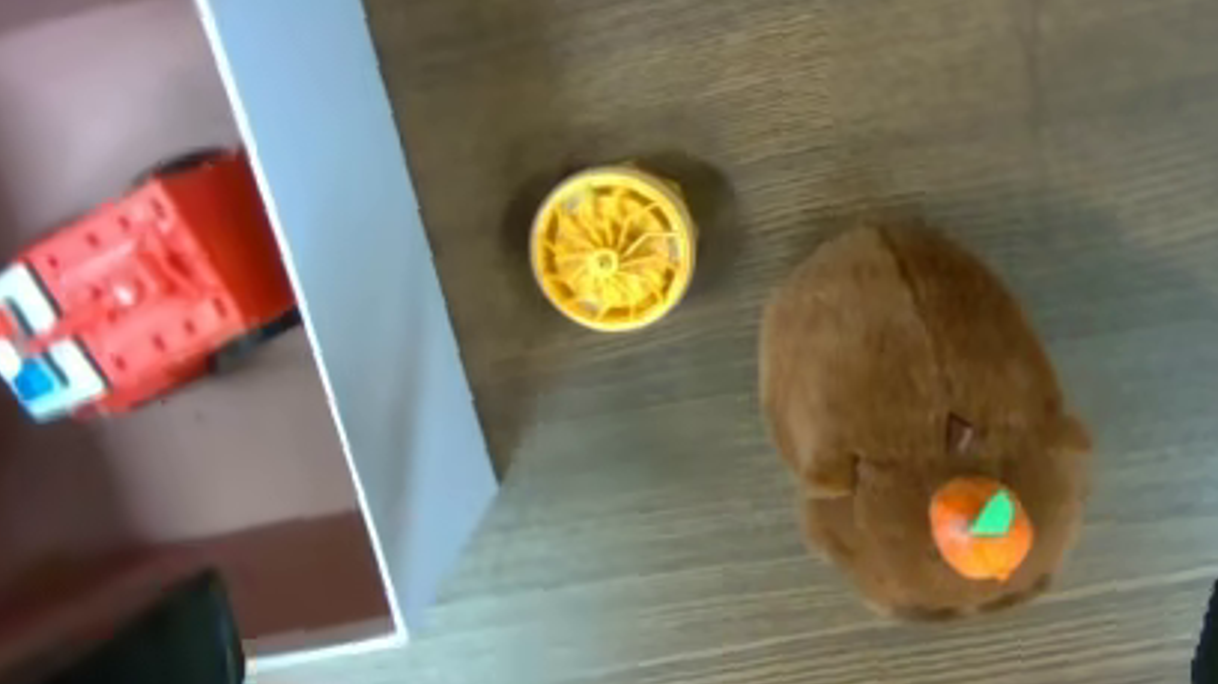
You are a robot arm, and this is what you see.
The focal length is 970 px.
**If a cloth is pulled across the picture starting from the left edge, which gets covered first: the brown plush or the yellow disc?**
the yellow disc

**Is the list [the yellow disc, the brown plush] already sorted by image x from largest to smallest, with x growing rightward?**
no

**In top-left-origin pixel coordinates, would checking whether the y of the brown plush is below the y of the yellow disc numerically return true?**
no

